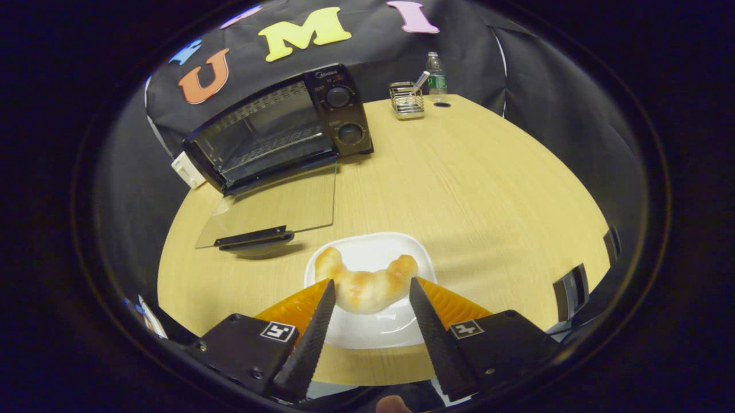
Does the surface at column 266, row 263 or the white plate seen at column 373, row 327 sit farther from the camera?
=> The surface at column 266, row 263 is the farther one.
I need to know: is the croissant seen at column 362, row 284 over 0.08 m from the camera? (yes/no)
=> yes
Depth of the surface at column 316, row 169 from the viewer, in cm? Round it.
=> It's 31 cm away.
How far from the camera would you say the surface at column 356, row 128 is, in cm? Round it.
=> It's 25 cm away.
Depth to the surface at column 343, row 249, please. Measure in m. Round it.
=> Roughly 0.20 m.
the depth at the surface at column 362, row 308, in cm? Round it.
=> Roughly 14 cm from the viewpoint.
